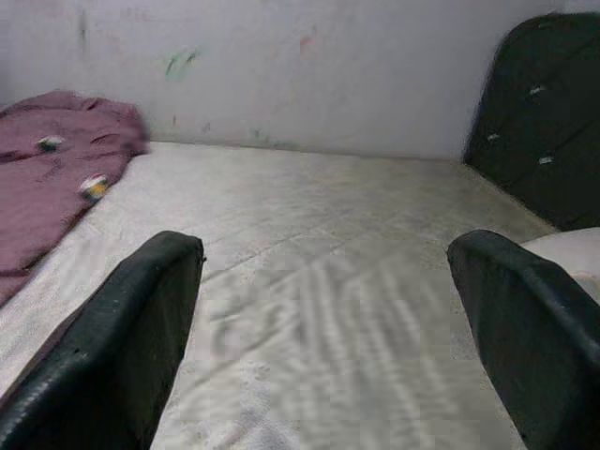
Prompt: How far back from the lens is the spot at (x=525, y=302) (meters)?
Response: ~0.073 m

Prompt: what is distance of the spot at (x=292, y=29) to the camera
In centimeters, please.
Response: ~130.0 cm

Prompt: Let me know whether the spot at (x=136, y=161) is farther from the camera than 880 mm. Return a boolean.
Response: true

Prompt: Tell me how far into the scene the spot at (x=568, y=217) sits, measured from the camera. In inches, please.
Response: ~40.9 in

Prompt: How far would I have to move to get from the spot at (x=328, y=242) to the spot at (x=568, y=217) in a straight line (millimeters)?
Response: ~685 mm

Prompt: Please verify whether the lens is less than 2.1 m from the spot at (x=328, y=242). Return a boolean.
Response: true

